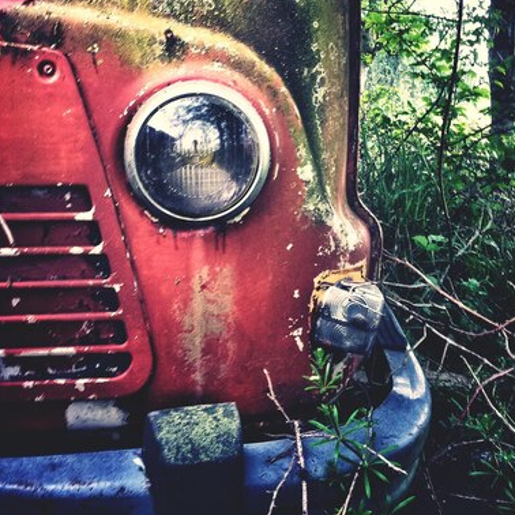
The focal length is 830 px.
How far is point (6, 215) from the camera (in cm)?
111.0
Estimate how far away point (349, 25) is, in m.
1.319
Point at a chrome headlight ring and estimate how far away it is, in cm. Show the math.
Location: (196, 153)
Opposite edges: (127, 134), (267, 172)
Apparent size = √((267 − 127)² + (172 − 134)²) = 145 px
Real size ≈ 19.7 cm
Depth = focal length × real size / apparent size = 830 × 19.7 / 145 = 112.8 cm
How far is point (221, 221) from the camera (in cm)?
115.4
